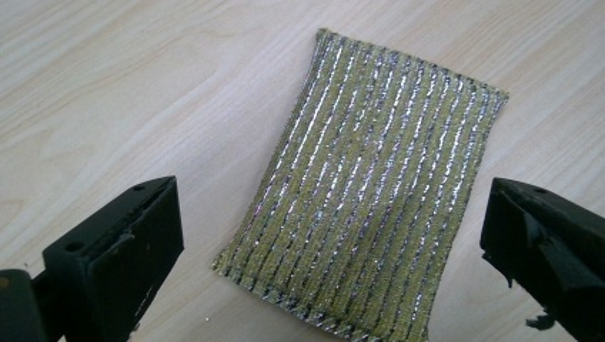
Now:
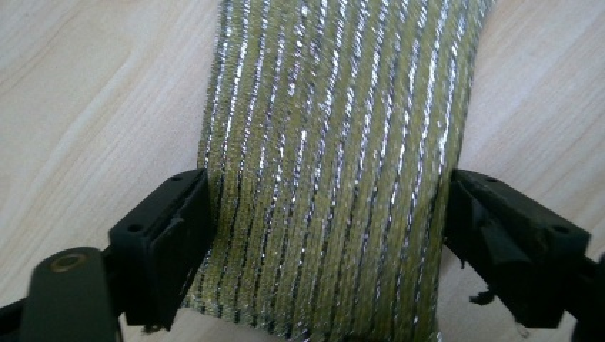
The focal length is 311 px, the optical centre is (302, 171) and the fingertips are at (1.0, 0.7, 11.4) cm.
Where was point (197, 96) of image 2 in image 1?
[262, 111]
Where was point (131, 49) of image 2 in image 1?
[217, 68]
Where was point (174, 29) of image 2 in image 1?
[253, 60]
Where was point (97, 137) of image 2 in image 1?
[174, 128]
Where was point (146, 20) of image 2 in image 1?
[232, 51]
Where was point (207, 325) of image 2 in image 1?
[233, 295]
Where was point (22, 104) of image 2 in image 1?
[120, 93]
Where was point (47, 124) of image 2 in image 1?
[137, 112]
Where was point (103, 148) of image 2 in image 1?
[177, 138]
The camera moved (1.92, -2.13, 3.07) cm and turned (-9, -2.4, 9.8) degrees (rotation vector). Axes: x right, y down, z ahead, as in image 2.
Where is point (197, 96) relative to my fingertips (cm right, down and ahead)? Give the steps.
Same point in image 1: (262, 111)
Lens distortion: small
Without the rotation = (262, 111) rotated by (9, 2.4, -9.8) degrees = (259, 66)
Parallax in x = 259 − 197 = 62 px
Pixels from centre = 259 − 302 = -43 px
Depth = (focal length × move right − pixels from centre × move ahead) / parallax = (311 × 1.92 − (-43) × 3.07) / 62 = (597.12 − (-132.01)) / 62 = 729.13 / 62 = 11.8 cm
Right of the camera = (x − centre x) × depth / focal length = (197 − 302) × 11.8 / 311 = -4.0 cm
Down from the camera = (y − centre y) × depth / focal length = (96 − 171) × 11.8 / 311 = -2.8 cm
From the fingertips = (right, down, depth) − fingertips = (-4.0, -2.8, 11.8) − (1.0, 0.7, 11.4) = (-5.0, -3.5, 0.4) cm
If I closed now, would that point be between the fingertips? no
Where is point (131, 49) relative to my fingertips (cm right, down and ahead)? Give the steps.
Same point in image 1: (217, 68)
Lens distortion: small
Without the rotation = (217, 68) rotated by (9, 2.4, -9.8) degrees = (205, 28)
Parallax in x = 205 − 131 = 74 px
Pixels from centre = 205 − 302 = -97 px
Depth = (focal length × move right − pixels from centre × move ahead) / parallax = (311 × 1.92 − (-97) × 3.07) / 74 = (597.12 − (-297.79)) / 74 = 894.91 / 74 = 12.1 cm
Right of the camera = (x − centre x) × depth / focal length = (131 − 302) × 12.1 / 311 = -6.7 cm
Down from the camera = (y − centre y) × depth / focal length = (49 − 171) × 12.1 / 311 = -4.7 cm
From the fingertips = (right, down, depth) − fingertips = (-6.7, -4.7, 12.1) − (1.0, 0.7, 11.4) = (-7.7, -5.4, 0.7) cm
If I closed now, would that point be between the fingertips? no
